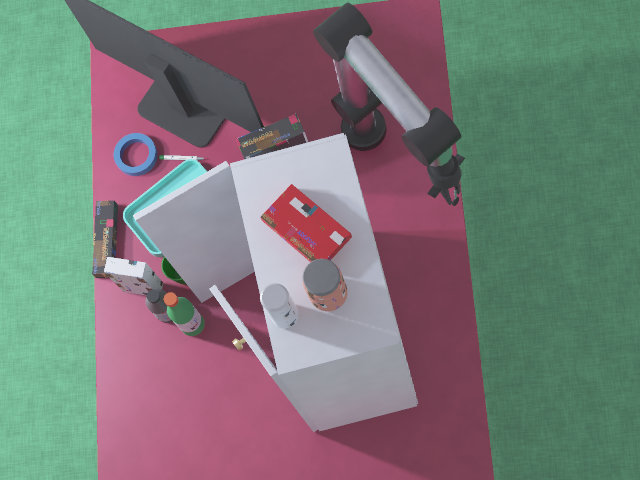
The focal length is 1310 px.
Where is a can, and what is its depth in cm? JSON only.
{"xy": [279, 305], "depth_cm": 236.0}
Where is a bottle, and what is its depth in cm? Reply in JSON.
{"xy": [184, 314], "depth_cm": 301.0}
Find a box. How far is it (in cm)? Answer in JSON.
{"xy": [132, 276], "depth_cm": 303.9}
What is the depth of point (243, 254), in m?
3.05
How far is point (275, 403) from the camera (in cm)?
307.8
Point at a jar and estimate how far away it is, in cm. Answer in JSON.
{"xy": [324, 285], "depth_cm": 238.0}
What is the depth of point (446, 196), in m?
2.92
